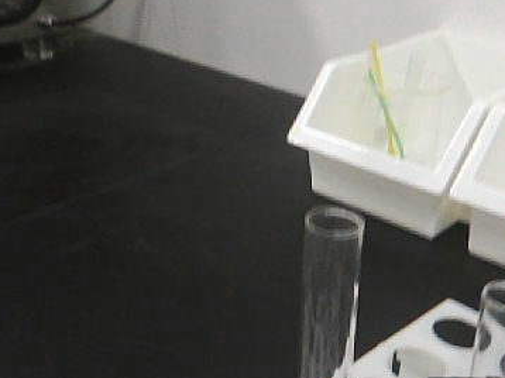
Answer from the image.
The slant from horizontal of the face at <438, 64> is 57 degrees.
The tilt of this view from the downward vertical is 64 degrees.
